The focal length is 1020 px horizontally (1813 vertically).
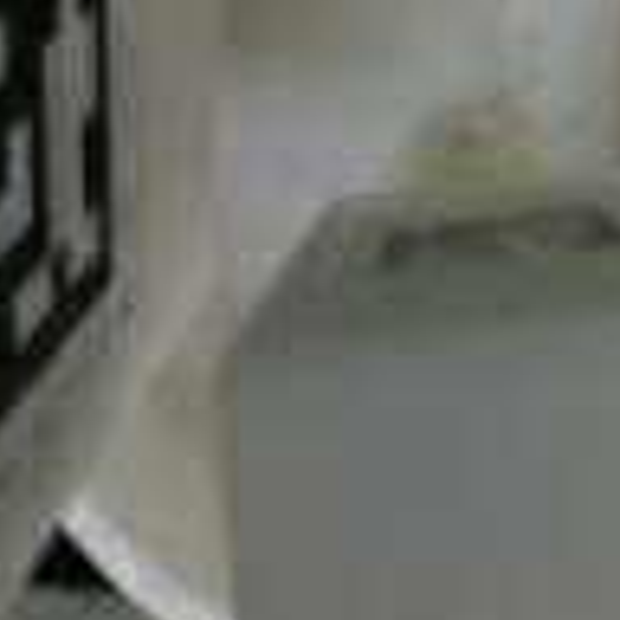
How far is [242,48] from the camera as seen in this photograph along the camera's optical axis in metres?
0.138

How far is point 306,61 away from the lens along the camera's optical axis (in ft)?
0.451

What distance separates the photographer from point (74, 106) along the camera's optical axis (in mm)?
96

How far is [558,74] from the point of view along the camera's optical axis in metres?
0.134

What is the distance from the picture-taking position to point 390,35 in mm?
135

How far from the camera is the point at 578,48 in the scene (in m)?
0.133

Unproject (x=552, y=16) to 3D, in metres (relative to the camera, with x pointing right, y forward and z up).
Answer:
(0.032, 0.133, 0.022)

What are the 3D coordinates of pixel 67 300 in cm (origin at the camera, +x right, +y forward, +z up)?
(-2.2, 9.7, 0.1)

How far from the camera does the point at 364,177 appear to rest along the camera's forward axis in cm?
13.8

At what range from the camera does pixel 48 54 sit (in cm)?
9.1

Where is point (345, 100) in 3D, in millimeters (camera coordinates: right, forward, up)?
(5, 138, 16)

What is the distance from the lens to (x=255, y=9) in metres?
0.137
